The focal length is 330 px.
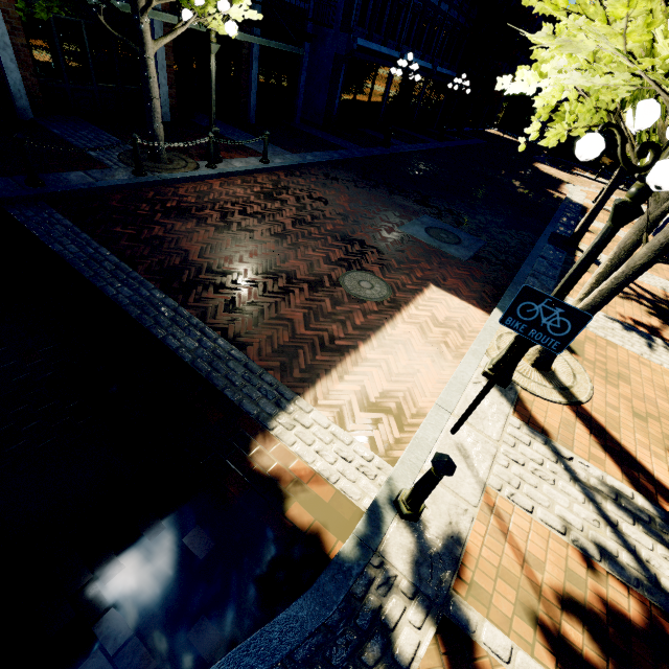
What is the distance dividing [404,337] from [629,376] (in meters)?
4.15

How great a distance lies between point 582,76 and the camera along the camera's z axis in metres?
2.84

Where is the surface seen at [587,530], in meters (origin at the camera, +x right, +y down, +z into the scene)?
(2.63, 2.03, 3.47)

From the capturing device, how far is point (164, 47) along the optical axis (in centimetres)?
1048

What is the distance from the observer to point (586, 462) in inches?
164

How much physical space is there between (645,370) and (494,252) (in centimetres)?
457

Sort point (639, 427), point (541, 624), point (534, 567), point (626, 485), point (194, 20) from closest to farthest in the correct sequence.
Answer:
point (541, 624) < point (534, 567) < point (626, 485) < point (639, 427) < point (194, 20)

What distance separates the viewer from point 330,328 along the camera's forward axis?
5.26m

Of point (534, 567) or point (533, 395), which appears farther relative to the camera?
point (533, 395)

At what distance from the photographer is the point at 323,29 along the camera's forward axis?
50.9ft

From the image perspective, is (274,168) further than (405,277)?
Yes

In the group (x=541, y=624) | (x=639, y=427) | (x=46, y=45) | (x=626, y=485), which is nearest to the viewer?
(x=541, y=624)

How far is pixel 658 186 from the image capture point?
9.00ft

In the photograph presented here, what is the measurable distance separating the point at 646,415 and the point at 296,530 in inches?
223

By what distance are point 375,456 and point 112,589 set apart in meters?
2.50

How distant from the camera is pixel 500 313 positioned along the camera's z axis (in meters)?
6.52

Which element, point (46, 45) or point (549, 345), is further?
point (46, 45)

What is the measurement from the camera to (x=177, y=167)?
8523mm

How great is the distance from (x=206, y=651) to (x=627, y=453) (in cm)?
532

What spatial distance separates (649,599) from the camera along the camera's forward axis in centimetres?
309

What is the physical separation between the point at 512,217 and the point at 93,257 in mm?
13187

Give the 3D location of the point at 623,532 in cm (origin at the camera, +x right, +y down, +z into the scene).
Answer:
(306, 210, 354)

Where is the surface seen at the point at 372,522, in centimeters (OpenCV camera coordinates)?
(35, 171, 305)
